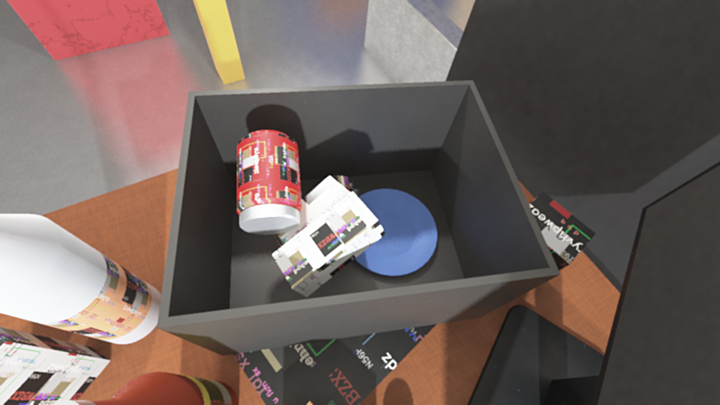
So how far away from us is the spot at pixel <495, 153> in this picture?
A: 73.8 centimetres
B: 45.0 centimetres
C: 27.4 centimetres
B

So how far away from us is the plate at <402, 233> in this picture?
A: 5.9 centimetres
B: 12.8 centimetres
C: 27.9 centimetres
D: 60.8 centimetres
D

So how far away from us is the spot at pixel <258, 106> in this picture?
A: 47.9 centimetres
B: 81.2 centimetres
A

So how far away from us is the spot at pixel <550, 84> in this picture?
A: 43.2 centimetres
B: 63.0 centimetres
B

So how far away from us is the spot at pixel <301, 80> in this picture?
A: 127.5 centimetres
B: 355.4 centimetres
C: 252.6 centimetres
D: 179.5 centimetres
D

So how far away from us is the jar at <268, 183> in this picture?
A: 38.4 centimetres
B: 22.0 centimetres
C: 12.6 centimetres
A

